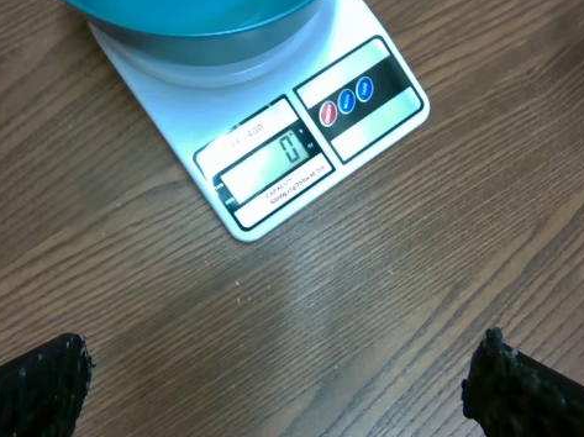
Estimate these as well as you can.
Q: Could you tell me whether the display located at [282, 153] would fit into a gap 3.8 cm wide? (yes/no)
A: yes
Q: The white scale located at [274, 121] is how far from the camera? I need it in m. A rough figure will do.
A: around 0.24 m
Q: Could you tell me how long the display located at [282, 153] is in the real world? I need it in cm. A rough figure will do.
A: around 5 cm
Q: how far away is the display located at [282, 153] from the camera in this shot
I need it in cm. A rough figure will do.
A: around 24 cm
